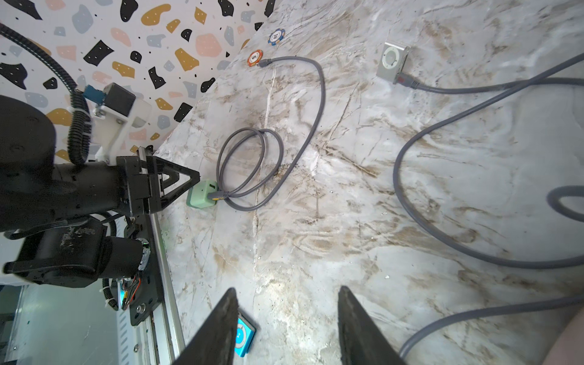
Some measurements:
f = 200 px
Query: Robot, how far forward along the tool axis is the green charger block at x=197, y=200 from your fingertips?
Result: Around 22.1 cm to go.
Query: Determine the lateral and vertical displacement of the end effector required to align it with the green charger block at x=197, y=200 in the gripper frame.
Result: It's 14.8 cm to the left and 8.8 cm down.
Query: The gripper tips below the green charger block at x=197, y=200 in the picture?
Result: Yes.
